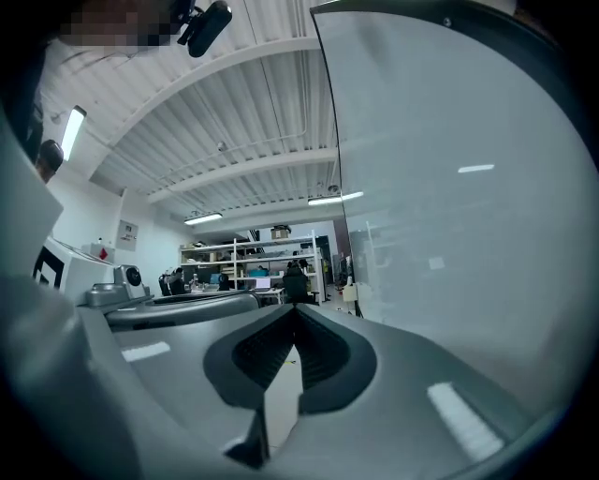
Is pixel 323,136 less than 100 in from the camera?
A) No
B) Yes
B
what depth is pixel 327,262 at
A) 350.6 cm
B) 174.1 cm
A
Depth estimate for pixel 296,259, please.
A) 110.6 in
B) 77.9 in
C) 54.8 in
A
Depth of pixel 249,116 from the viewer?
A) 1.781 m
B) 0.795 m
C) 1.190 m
C
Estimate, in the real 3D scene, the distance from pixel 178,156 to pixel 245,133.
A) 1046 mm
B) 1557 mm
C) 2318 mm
A
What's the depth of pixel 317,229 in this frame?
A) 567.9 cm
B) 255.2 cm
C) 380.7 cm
C
